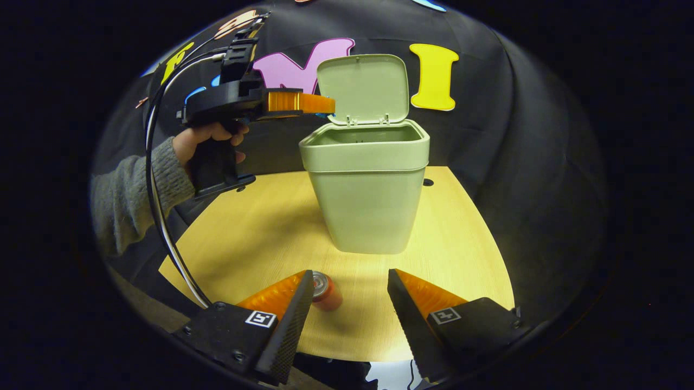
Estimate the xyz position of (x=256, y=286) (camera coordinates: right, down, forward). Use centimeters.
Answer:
(-20.7, 22.4, 31.3)

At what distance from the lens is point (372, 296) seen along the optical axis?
28.1 cm

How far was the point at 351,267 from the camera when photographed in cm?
34.5

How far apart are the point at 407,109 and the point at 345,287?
45.3 centimetres

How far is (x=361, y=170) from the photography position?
240mm

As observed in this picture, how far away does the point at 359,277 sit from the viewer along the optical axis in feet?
1.056

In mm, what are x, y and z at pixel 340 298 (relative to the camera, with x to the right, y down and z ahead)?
(-13, 198, 265)

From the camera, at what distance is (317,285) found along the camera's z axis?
8.43 inches

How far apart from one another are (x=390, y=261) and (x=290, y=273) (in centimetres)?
22.3

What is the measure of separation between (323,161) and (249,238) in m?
0.382

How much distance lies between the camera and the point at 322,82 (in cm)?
30.5

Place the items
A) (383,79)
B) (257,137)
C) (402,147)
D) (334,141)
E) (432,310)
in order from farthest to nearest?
(257,137), (334,141), (383,79), (402,147), (432,310)

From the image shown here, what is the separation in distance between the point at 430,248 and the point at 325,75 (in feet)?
1.659

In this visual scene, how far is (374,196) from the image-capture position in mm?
267

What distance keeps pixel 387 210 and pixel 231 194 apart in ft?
2.490

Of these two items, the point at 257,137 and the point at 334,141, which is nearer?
the point at 334,141

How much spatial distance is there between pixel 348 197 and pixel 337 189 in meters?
0.022

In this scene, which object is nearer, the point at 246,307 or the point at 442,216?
the point at 246,307

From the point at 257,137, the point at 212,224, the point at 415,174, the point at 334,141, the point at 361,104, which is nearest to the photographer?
the point at 415,174

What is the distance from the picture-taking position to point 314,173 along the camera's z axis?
0.263 meters

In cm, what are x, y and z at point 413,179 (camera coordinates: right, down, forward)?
(9.7, -3.4, 24.0)

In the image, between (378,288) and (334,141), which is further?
(334,141)

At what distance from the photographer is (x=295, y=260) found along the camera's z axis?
1.232ft
